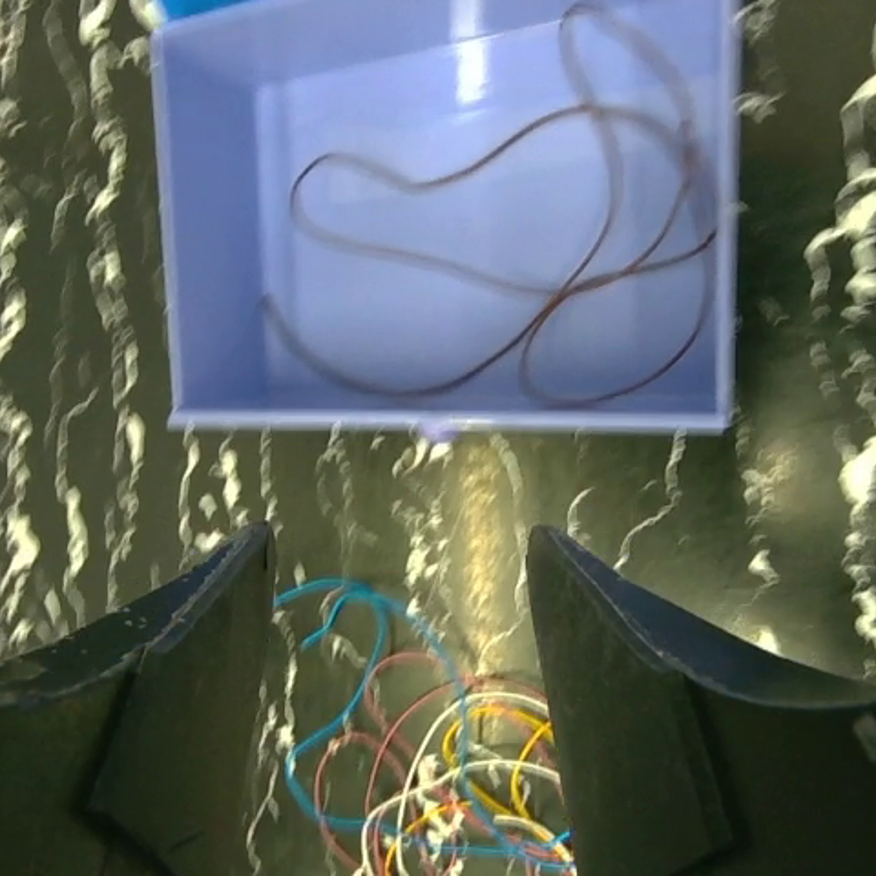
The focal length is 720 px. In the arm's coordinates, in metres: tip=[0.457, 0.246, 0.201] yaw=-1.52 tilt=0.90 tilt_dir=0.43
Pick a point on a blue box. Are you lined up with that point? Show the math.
Blue box: at (415, 86)
Going straight down, the gripper lands at: (586, 466)
Offset right in the image ≈ -0.074 m
Offset up in the image ≈ 0.173 m
Image right, in the arm's axes = (cos(yaw), sin(yaw)) = (cos(-1.52), sin(-1.52)) = (0.051, -0.999)
Image up, in the arm's axes = (-sin(yaw), cos(yaw)) = (0.999, 0.051)
Move = offset right * image right + offset up * image up = -0.074 * (0.051, -0.999) + 0.173 * (0.999, 0.051) = (0.169, 0.083) m
New position = tip + move = (0.457, 0.246) + (0.169, 0.083) = (0.626, 0.329) m
Distance to move = sqrt(0.169^2 + 0.083^2) = 0.188 m
Lined up (within 0.02 m)? 0.188 >= 0.02, so no
